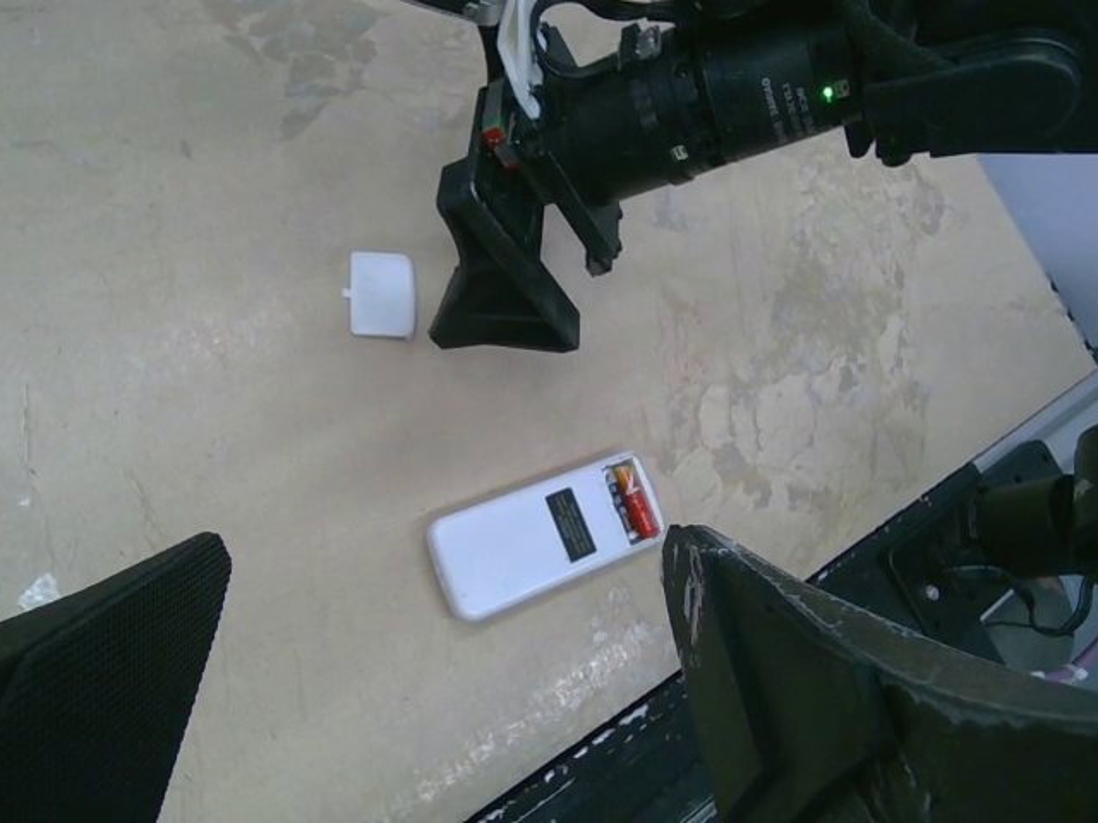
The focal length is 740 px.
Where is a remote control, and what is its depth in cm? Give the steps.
Location: (544, 535)
Edges: (525, 485), (566, 583)
Apparent size = √((566 − 525)² + (583 − 485)²) = 106 px
Real size ≈ 5.5 cm
Depth = focal length × real size ÷ apparent size = 740 × 5.5 ÷ 106 = 38.4 cm
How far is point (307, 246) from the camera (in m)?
0.399
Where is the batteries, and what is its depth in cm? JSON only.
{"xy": [632, 498], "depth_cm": 41.2}
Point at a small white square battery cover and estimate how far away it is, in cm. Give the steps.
Location: (381, 294)
Edges: (342, 294), (416, 294)
Apparent size = 416 − 342 = 74 px
Real size ≈ 4.0 cm
Depth = focal length × real size ÷ apparent size = 740 × 4.0 ÷ 74 = 40.0 cm
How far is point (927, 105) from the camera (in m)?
0.227
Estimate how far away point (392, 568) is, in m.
0.368
